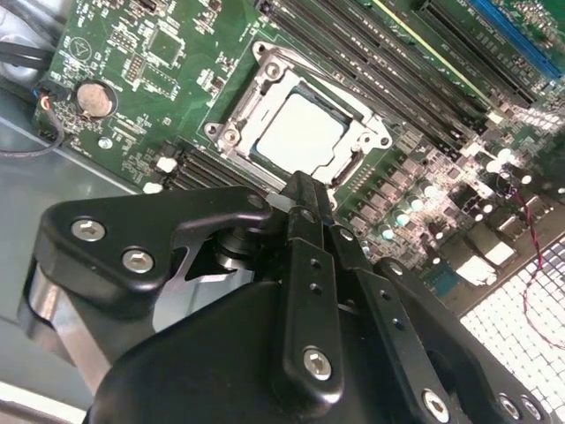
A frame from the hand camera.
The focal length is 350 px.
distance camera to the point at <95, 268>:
2.5 inches
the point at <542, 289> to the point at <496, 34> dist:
6.0 inches
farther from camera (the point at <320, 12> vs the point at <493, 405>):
the point at <320, 12>
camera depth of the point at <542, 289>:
8.2 inches
